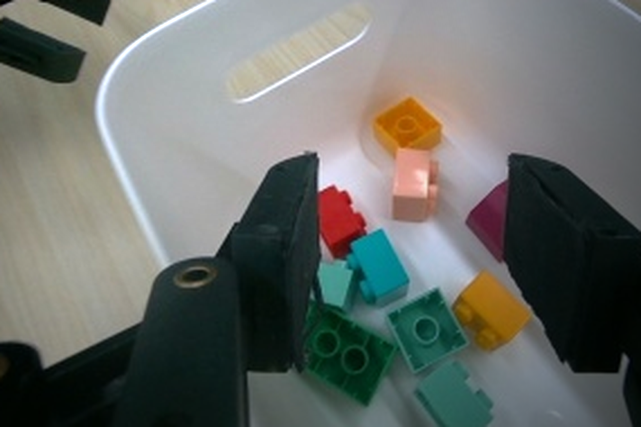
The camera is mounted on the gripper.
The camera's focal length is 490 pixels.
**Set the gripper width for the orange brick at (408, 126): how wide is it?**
3.6 centimetres

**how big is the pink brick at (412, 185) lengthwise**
4.3 centimetres

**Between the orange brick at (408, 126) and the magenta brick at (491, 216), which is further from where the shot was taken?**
the orange brick

